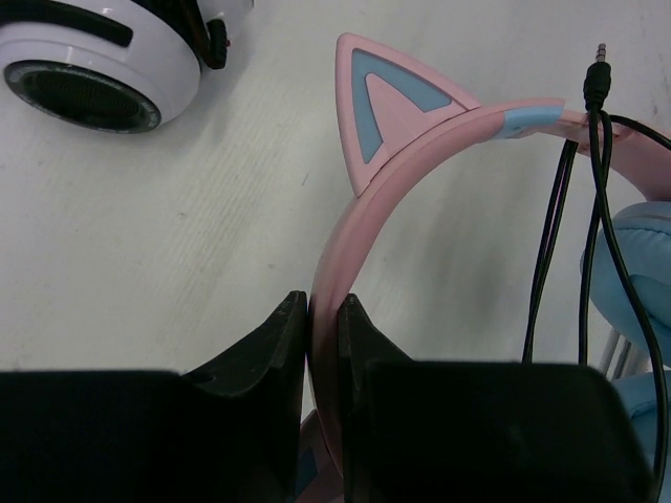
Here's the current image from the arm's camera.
The depth of the headphones @ (414, 126) is 13 cm.
The z-distance from the camera to point (354, 226) is 13 cm.
The distance between the camera and point (94, 78) comes out to 17 cm.
From the camera, point (91, 225) is more distant than point (90, 18) by 8 cm.
From the viewpoint of this photo, point (187, 153) is 25 cm away.
The real-world distance between the headphones @ (414, 126) and point (91, 225) is approximately 20 cm.
From the viewpoint of this photo, point (446, 89) is 13 cm away.
Measured in 3D, the distance from point (446, 89) to point (354, 226) is 5 cm.
